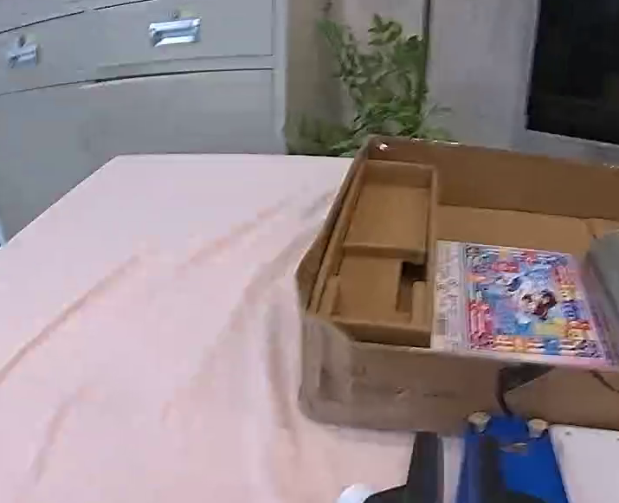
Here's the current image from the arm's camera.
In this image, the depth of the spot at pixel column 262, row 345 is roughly 16.8 inches.
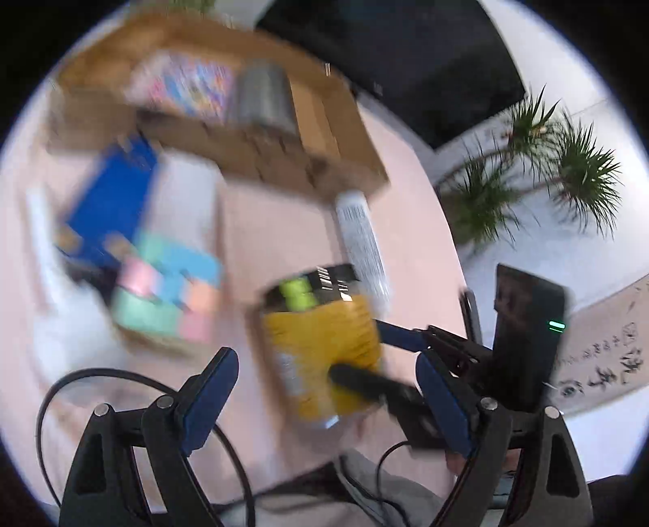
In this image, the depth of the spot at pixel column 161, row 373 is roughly 5.5 inches.
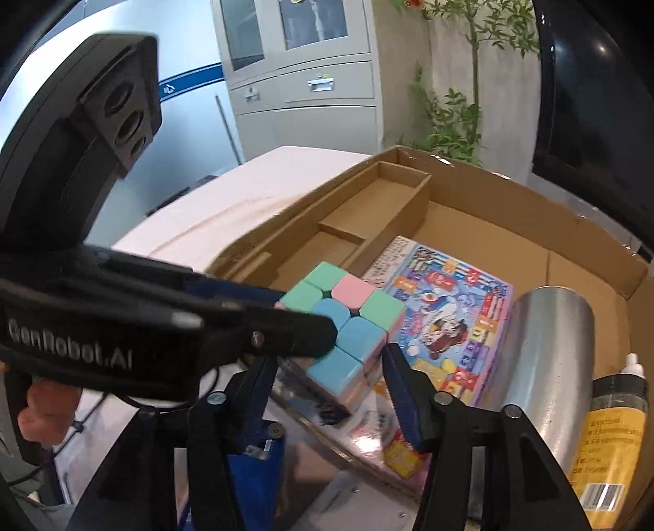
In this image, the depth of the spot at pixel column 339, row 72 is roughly 20.8 inches.
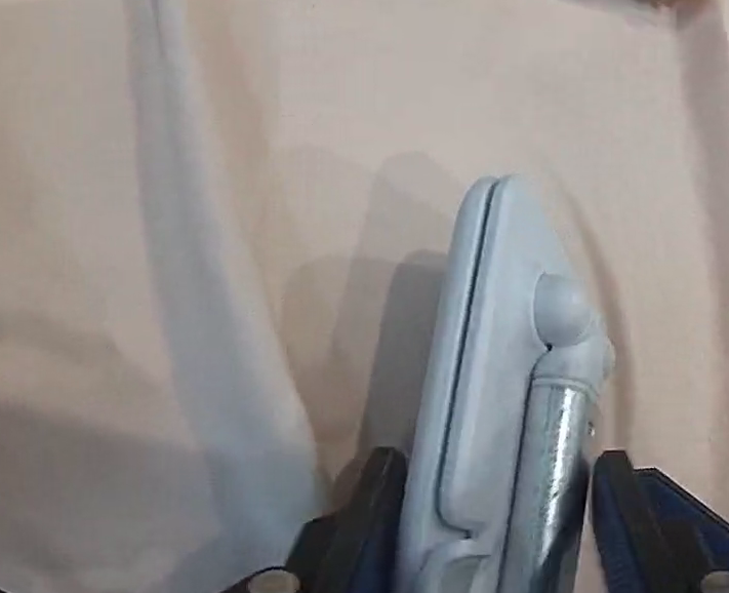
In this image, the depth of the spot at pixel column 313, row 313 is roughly 5.4 inches.
